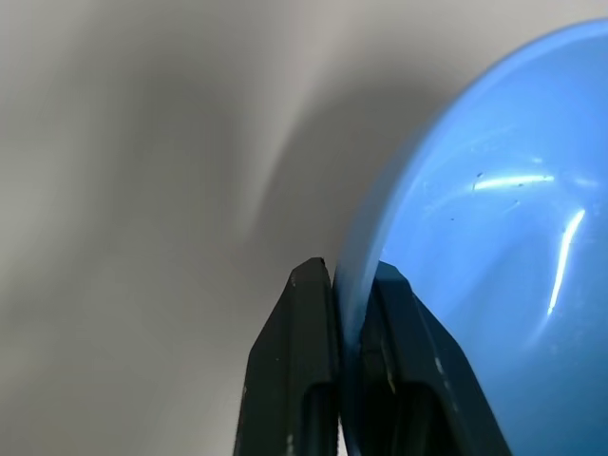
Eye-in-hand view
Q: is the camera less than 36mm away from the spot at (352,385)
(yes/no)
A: No.
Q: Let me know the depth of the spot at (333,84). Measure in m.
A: 0.13m.
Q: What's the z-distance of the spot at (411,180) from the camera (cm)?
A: 7cm.
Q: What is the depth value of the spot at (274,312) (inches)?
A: 3in.
